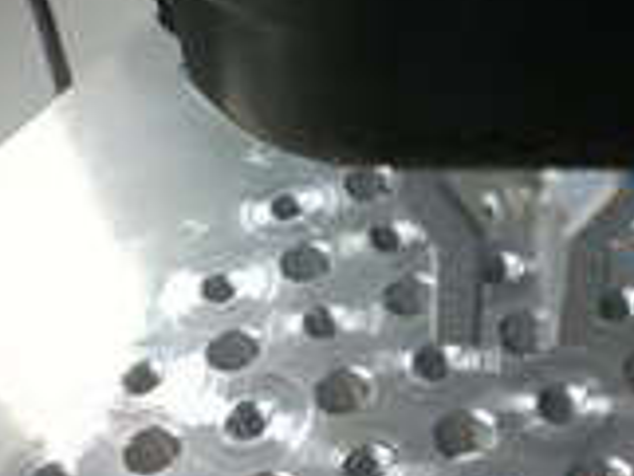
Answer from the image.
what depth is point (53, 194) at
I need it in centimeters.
21.9
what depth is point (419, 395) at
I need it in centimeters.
17.1
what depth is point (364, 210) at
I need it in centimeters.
20.1
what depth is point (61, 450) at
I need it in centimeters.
17.8
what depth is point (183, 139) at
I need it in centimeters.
22.4
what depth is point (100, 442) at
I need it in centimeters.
17.7
